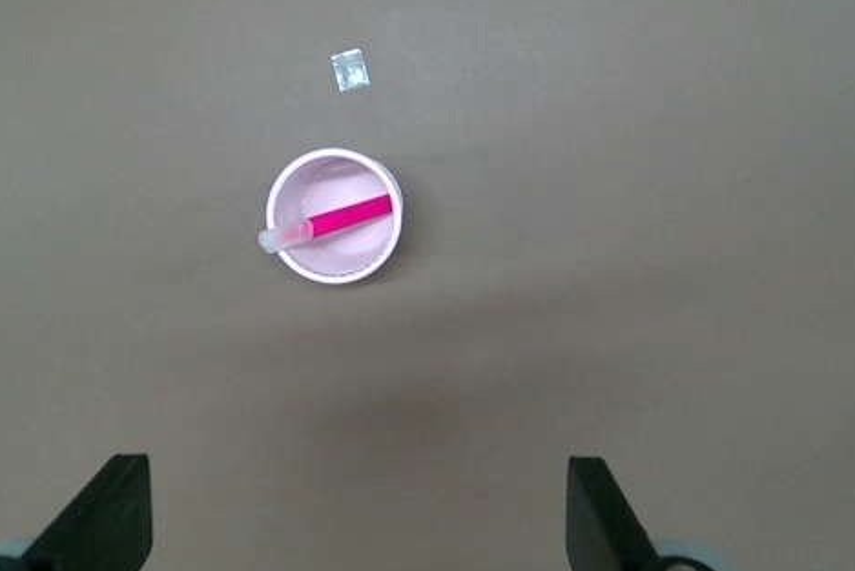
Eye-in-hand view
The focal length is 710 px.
For alignment with the pink marker at (318, 225), would you move the gripper left or right?
=> left
How far forward until the jaws are level with the pink marker at (318, 225), in inches? Just the number.
=> 14.4
